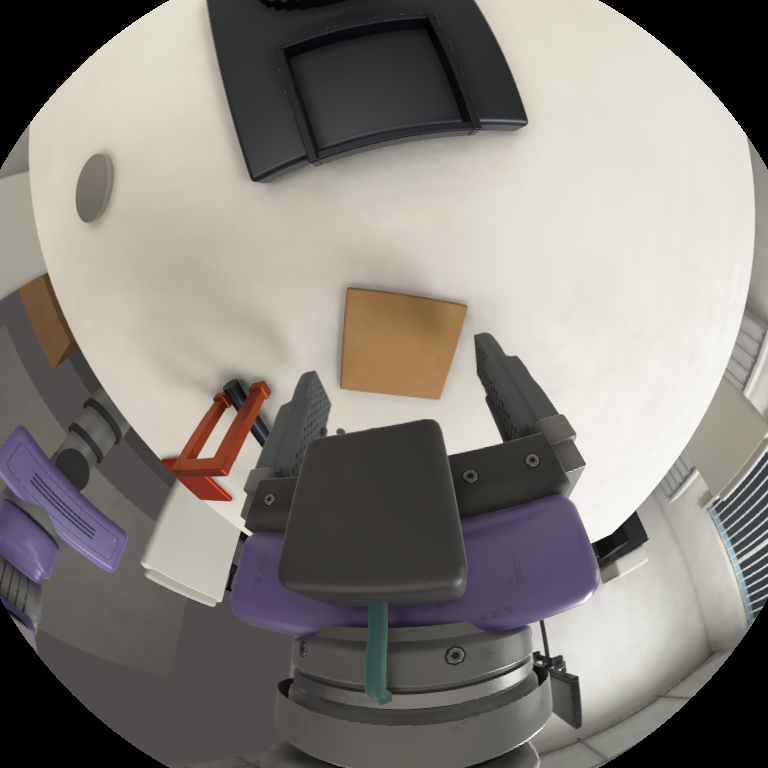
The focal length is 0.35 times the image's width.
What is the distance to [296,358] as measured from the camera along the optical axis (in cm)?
19.2

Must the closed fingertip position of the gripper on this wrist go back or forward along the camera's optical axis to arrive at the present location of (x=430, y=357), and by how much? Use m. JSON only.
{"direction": "forward", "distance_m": 0.028}

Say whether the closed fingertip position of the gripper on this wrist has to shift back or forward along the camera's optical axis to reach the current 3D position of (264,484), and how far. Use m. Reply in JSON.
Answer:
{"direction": "back", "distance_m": 0.079}

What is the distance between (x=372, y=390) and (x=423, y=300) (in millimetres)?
79

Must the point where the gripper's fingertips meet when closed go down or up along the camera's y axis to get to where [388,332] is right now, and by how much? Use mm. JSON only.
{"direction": "up", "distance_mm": 27}

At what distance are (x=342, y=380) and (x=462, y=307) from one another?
101 mm

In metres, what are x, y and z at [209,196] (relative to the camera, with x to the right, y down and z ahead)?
(-0.115, -0.124, 0.117)

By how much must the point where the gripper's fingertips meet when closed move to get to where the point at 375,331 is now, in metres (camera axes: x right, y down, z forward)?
(-0.014, -0.027, 0.016)

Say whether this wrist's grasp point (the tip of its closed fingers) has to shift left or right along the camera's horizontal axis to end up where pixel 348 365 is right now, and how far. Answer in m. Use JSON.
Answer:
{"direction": "left", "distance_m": 0.034}

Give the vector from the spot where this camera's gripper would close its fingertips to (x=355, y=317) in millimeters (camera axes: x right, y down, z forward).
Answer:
(-27, -36, 10)

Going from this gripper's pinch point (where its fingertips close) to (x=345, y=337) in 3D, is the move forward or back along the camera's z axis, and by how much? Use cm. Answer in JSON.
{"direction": "forward", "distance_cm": 1.9}

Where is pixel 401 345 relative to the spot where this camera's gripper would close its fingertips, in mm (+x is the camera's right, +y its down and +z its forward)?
(4, -19, 22)

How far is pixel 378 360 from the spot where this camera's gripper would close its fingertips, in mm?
33

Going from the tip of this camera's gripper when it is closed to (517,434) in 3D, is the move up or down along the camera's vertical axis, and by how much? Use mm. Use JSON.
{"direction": "down", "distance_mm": 27}

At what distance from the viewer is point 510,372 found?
107 mm

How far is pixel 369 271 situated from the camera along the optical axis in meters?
0.155

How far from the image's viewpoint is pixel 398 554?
0.110 ft

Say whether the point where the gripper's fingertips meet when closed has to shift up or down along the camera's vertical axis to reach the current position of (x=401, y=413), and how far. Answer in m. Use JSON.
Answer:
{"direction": "down", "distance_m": 0.033}

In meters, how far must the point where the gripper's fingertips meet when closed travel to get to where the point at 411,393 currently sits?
0.051

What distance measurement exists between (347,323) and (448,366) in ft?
0.258
